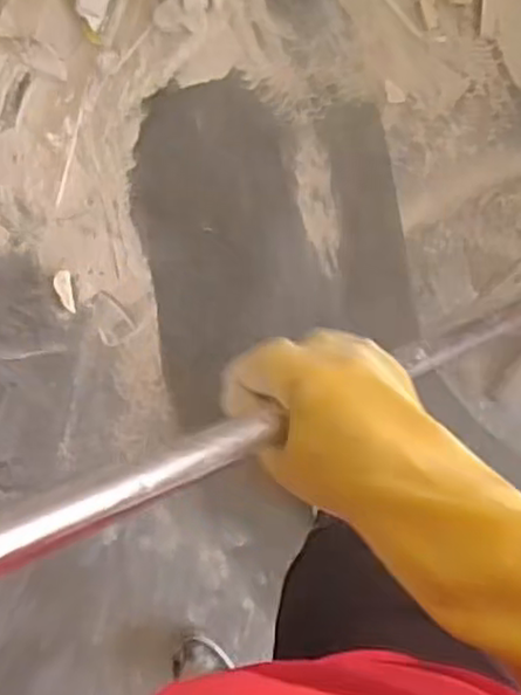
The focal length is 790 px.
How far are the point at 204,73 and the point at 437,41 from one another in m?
0.32

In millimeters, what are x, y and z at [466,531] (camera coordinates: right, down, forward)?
(94, 84, 368)

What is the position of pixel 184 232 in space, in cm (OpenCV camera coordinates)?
(-10.9, -16.5, 112.8)

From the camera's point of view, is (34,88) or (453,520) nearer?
(453,520)

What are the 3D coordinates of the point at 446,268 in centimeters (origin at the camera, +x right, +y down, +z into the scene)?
(26.0, -11.1, 110.9)

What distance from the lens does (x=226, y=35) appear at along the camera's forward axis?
1.08 m

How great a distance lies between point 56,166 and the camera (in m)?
1.13

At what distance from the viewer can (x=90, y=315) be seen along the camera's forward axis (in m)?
1.17

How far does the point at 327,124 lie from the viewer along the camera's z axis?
1.10 metres

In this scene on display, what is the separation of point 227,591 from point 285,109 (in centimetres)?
71.5

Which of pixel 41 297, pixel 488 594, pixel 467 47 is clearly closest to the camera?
pixel 488 594

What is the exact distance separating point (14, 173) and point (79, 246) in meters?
0.14

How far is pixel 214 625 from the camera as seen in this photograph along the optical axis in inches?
47.57

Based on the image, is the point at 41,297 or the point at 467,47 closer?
the point at 467,47

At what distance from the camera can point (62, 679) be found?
1.24 m

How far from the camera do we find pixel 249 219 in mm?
1126

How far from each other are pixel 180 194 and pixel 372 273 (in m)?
0.29

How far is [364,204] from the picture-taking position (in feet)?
3.65

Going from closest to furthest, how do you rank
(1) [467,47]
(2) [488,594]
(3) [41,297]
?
(2) [488,594]
(1) [467,47]
(3) [41,297]

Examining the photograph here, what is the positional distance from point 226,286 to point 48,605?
553mm

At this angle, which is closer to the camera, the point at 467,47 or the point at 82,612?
the point at 467,47

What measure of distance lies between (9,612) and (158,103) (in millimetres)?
784

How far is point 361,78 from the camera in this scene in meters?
1.08
